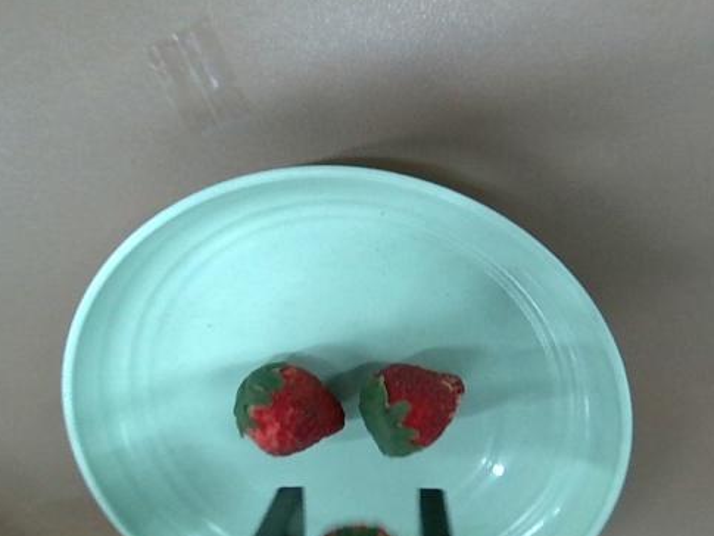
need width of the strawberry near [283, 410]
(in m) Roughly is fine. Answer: 0.03 m.
